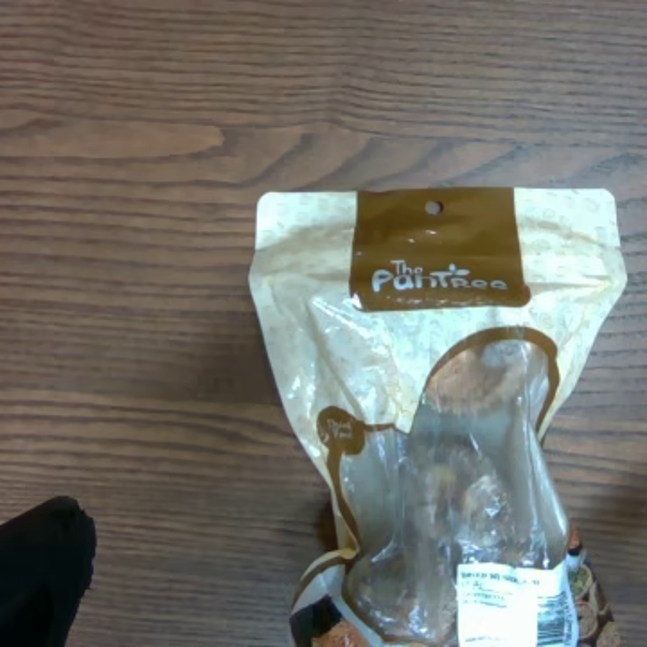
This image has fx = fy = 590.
Operator: how much to nudge the hand left or right for the snack bag @ [437, 293]
(Unit: millimeters)
Robot: 15 mm right, more or less.
Operator: How much further along its pointing direction must the tool tip go to reach the level of the snack bag @ [437, 293] (millimeters)?
Robot: About 139 mm, forward only.
